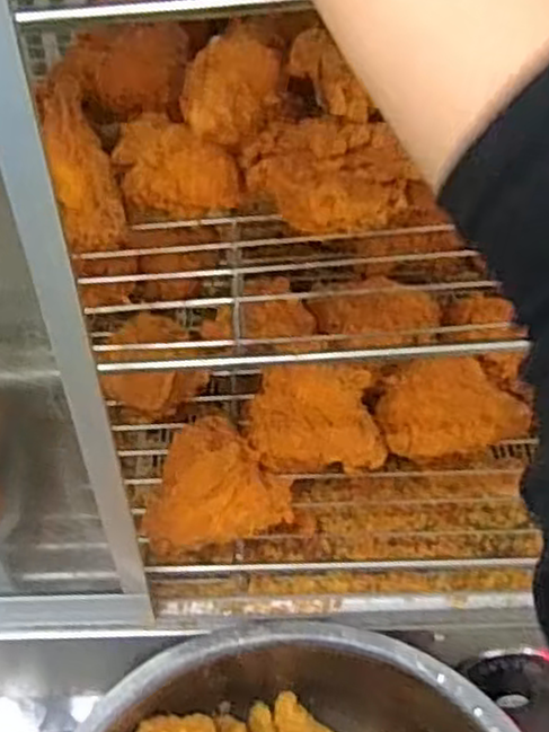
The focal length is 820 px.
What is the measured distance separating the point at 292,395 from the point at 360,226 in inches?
5.09

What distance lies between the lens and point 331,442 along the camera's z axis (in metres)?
0.573

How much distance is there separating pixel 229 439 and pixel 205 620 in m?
0.129

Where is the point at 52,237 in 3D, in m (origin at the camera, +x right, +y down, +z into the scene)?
(-0.085, -0.049, 0.313)

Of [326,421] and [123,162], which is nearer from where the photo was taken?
[123,162]

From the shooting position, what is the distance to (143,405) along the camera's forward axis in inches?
24.54

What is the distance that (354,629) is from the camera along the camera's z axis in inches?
21.99

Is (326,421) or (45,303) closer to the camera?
(45,303)

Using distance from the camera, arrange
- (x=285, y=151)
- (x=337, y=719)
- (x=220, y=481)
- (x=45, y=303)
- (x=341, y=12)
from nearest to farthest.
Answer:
(x=341, y=12), (x=45, y=303), (x=285, y=151), (x=220, y=481), (x=337, y=719)

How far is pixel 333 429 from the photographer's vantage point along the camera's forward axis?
1.874 feet

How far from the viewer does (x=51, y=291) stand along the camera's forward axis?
1.075 ft

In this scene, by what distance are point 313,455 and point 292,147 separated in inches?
8.05

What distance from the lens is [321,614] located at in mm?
566

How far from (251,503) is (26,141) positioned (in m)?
0.321

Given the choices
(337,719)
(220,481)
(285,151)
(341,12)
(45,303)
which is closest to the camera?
(341,12)

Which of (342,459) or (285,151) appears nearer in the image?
(285,151)

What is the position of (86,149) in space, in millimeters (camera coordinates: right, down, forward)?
(-114, -129, 505)

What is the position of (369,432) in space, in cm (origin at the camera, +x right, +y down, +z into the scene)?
(6.4, 4.7, 57.3)

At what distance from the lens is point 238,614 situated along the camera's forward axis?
0.563 meters

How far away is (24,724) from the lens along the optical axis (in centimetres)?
63.5

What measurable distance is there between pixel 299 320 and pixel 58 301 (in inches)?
13.01

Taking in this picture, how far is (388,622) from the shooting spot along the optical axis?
0.560m

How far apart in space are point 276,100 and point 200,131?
48 millimetres
